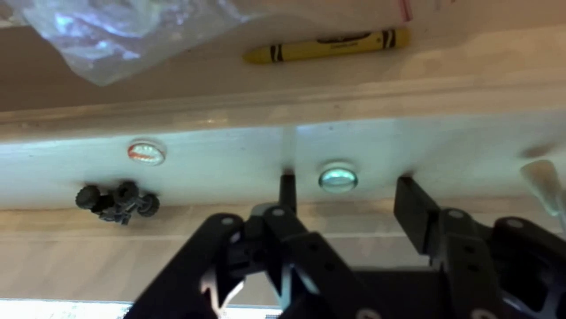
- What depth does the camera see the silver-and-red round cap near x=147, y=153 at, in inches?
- 5.7 in.
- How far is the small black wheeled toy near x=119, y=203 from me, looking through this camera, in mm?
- 175 mm.
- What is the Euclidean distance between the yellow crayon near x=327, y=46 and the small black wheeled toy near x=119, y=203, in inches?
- 5.5 in.
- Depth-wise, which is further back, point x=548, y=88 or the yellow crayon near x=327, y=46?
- The yellow crayon near x=327, y=46.
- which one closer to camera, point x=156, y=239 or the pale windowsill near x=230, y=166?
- The pale windowsill near x=230, y=166.
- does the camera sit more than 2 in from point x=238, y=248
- Yes.
